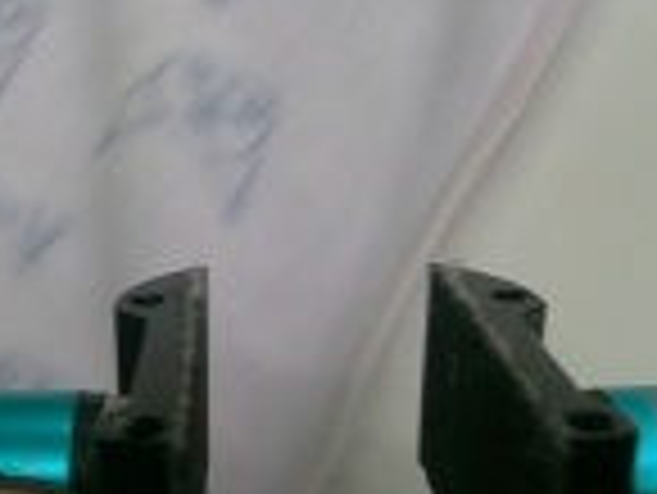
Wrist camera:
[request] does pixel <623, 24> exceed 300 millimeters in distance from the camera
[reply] no
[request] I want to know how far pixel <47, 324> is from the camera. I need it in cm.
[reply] 15 centimeters
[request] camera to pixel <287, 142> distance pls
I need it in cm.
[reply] 17 centimeters
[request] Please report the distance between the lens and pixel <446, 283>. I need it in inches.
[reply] 4 inches
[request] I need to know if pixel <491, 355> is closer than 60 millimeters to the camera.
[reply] no
